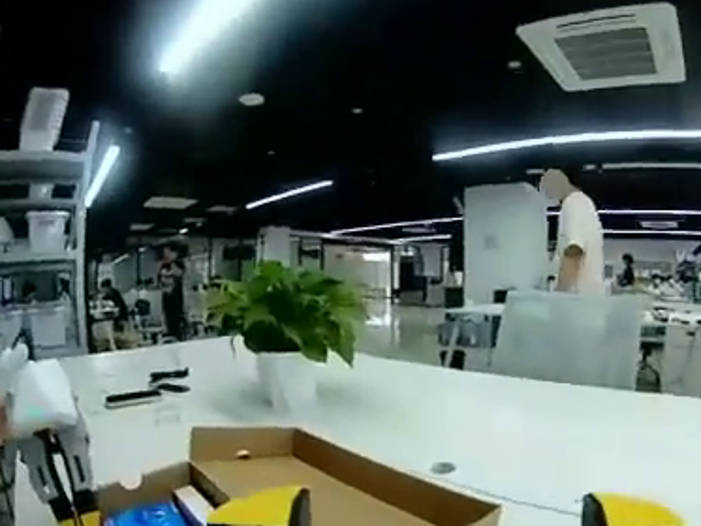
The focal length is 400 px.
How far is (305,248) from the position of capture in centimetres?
545.9

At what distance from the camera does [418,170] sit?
4.971 m

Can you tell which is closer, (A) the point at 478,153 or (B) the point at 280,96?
(B) the point at 280,96

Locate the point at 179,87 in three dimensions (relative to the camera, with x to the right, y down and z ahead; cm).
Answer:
(-154.1, -154.0, 298.0)

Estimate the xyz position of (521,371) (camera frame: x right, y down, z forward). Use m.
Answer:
(0.514, 0.324, 1.085)

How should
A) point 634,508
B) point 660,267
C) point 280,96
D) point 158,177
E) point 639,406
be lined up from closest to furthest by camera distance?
1. point 634,508
2. point 639,406
3. point 280,96
4. point 660,267
5. point 158,177

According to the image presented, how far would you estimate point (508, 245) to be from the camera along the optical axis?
206.84 inches

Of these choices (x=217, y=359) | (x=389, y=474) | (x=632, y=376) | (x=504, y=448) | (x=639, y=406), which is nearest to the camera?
(x=389, y=474)

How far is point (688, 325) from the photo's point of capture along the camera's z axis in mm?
2060

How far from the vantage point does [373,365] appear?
4.123ft

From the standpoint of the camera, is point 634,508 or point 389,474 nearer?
point 634,508

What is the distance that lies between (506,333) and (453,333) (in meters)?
3.181

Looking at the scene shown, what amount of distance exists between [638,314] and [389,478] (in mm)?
925

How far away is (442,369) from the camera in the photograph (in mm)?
1166

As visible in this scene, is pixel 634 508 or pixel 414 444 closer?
pixel 634 508

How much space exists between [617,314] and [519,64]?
2288 millimetres

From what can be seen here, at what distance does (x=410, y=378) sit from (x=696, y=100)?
127.23 inches

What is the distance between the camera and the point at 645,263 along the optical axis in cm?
398.6

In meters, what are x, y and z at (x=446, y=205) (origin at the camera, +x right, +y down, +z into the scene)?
(1.234, -0.768, 5.064)

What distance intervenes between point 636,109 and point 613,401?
3.073 m

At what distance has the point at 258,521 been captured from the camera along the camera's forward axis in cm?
8.3

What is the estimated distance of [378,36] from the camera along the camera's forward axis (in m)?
2.411

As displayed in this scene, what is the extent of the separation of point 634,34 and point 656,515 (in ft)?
8.412
